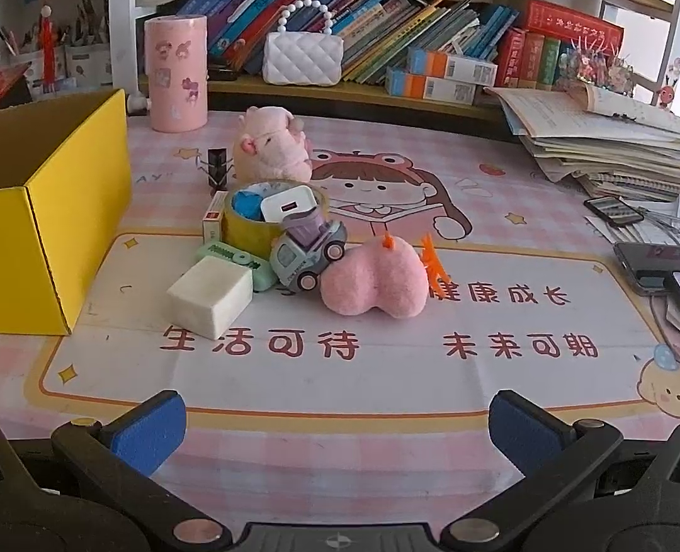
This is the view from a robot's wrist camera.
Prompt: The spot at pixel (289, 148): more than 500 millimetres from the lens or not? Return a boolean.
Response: False

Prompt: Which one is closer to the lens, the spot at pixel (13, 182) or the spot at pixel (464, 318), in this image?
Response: spot at pixel (464, 318)

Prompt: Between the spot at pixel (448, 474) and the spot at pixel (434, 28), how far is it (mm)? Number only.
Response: 713

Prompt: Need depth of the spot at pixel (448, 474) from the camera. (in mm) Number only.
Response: 248

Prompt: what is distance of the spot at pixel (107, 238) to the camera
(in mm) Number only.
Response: 380

